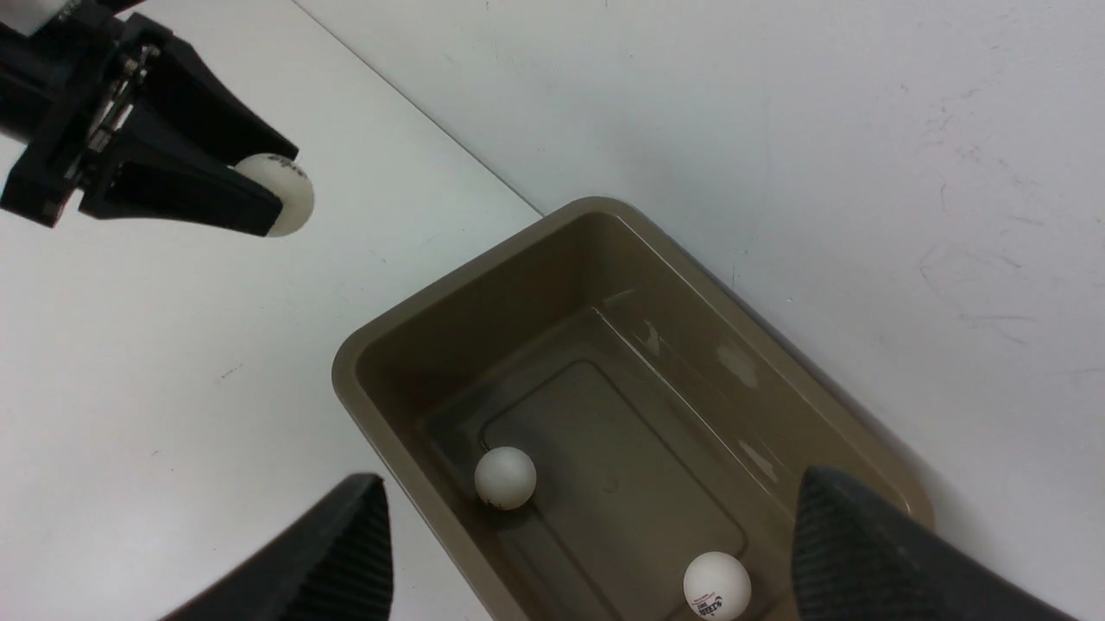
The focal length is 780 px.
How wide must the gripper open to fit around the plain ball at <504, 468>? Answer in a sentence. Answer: In reality, the plain ball at <504, 468> is 3.9 cm wide.
